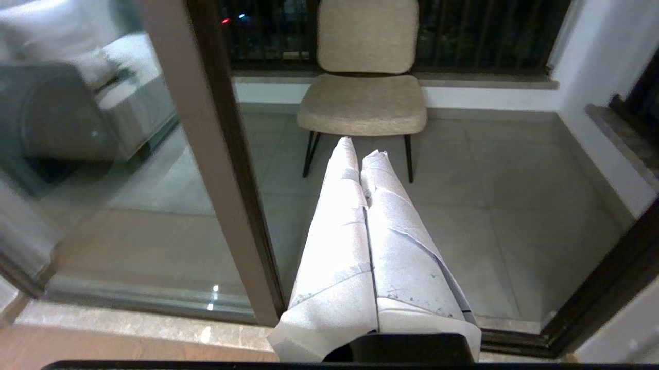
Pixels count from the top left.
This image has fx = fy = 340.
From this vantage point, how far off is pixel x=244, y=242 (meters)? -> 0.82m
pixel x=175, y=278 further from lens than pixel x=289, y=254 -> no
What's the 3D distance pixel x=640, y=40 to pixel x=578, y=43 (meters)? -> 0.35m
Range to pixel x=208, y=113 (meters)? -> 0.57m
